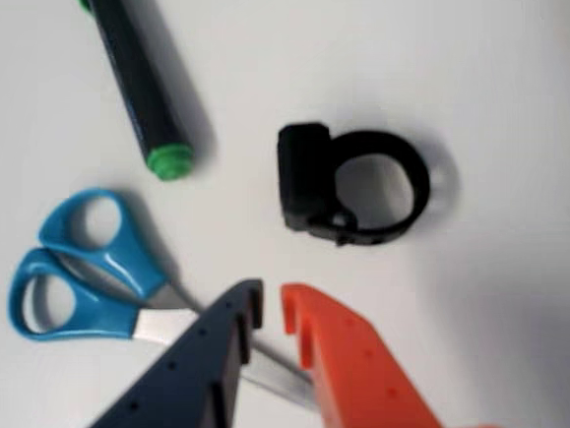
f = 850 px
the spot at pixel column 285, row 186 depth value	27 cm
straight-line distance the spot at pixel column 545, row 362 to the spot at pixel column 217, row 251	11 cm
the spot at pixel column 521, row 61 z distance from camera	29 cm
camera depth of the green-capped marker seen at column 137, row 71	30 cm
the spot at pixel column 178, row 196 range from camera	30 cm
